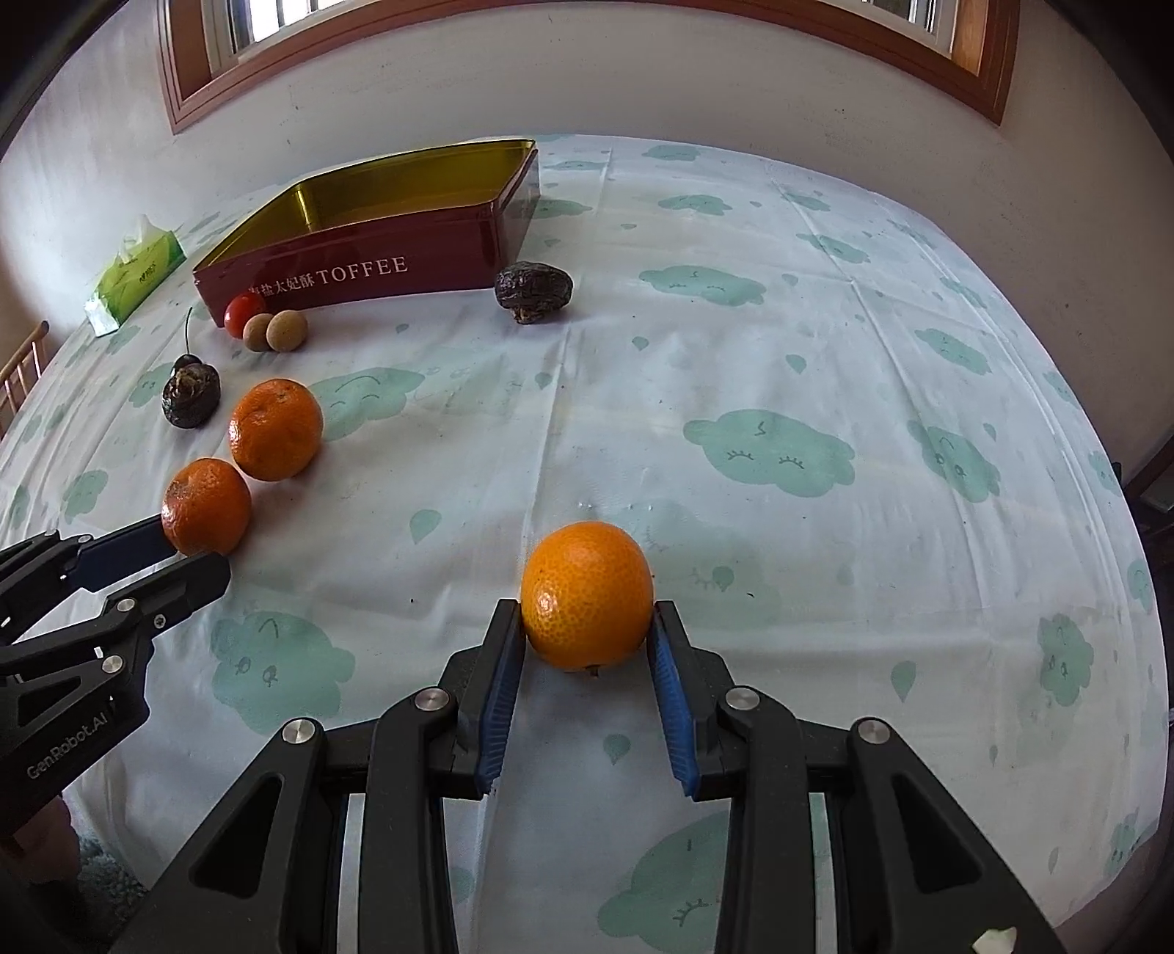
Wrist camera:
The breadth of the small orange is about 0.034 m.
